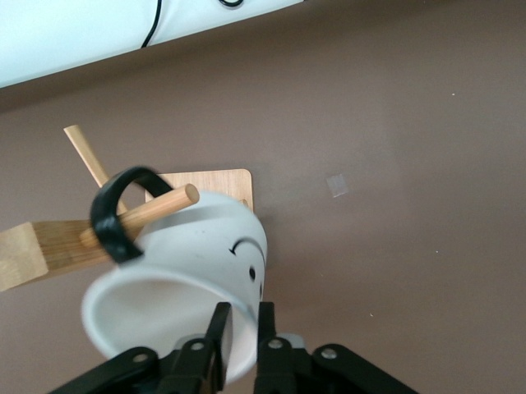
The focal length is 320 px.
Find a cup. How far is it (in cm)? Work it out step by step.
Location: (201, 258)
Opposite edges: (116, 267), (263, 283)
Size in the image = sqrt((263 - 116)^2 + (283 - 267)^2) = 148 px
True size: about 7.6 cm
Distance from the camera = focal length * true size / size in the image = 320 * 7.6 / 148 = 16.4 cm
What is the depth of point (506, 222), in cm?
45.5
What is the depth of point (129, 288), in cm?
18.0
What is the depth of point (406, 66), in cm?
47.3
